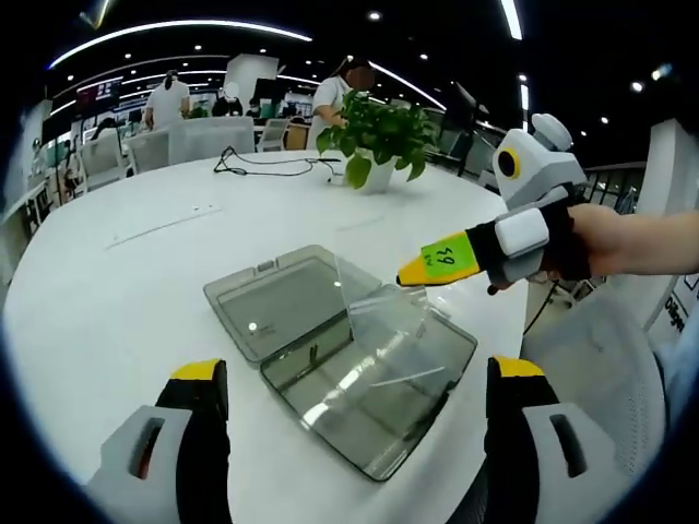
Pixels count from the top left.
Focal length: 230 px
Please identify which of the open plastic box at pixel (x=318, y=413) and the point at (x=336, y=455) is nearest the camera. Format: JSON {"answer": "point at (x=336, y=455)"}
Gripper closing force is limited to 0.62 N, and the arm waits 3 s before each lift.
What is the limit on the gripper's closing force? 0.62 N
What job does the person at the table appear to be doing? Handling a clear sheet with a gripper
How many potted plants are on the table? One
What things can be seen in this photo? A white table, a grey see-through case, a clear sheet, a leafy plant, a black cable, chairs, people and hand-held gripper parts.
